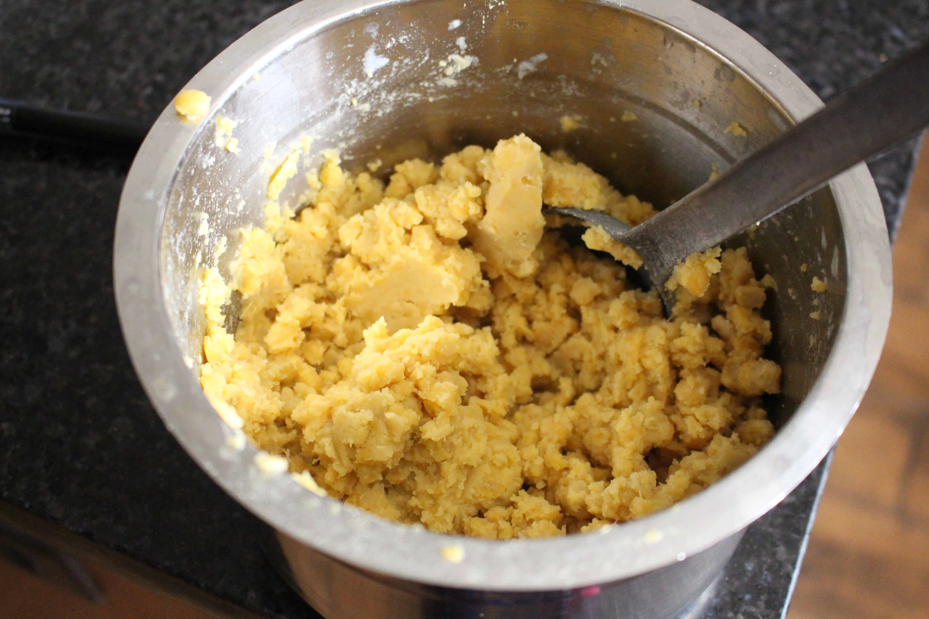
Input: What would the yellow lentil dough measure tip to tip?
A: 8.6cm
B: 27.9cm
C: 15.5cm
Output: C
Input: The yellow lentil dough — depth?
A: 47.4cm
B: 33.2cm
C: 96.9cm
D: 67.8cm
Output: B
